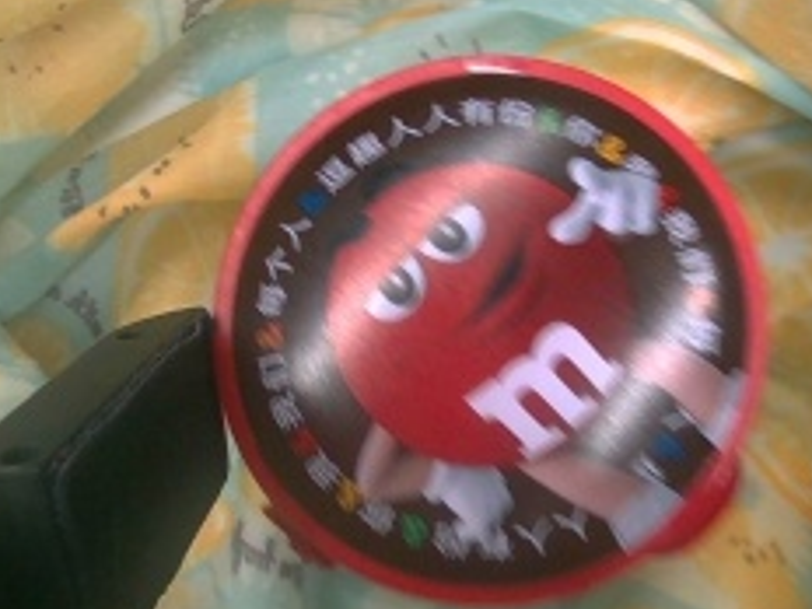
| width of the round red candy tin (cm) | 5.9 |
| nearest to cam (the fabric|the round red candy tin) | round red candy tin |
